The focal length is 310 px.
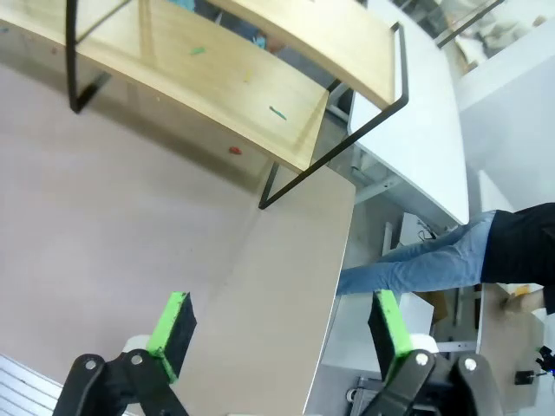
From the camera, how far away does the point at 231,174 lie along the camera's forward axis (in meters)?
0.583

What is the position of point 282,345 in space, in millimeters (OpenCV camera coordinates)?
(8, 235, 527)

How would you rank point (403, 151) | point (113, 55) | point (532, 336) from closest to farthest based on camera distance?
point (113, 55) < point (403, 151) < point (532, 336)

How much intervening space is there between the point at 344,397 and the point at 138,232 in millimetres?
1289

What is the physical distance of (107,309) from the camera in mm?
412

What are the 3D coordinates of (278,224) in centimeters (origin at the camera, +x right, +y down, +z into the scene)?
(0.2, 1.9, 60.0)

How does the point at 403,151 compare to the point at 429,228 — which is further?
the point at 429,228

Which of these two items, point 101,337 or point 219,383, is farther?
point 219,383

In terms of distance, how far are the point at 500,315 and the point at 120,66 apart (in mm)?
1573

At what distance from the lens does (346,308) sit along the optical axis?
56.66 inches

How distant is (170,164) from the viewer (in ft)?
1.742

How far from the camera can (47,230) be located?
397 mm

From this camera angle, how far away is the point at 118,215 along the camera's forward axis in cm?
46.2

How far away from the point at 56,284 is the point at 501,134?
6.311 feet

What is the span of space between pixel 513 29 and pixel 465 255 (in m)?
2.604

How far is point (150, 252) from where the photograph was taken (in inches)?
18.56

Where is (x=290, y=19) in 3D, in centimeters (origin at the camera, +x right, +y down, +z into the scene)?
(1.3, -19.8, 27.7)

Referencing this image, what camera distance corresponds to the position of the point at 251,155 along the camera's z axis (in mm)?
618

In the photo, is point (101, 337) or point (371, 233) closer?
point (101, 337)

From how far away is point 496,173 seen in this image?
158.2 centimetres

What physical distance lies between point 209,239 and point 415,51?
51.45 inches

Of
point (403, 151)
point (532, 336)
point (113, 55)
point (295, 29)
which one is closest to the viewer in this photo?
point (295, 29)

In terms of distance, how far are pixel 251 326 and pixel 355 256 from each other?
45.99 inches
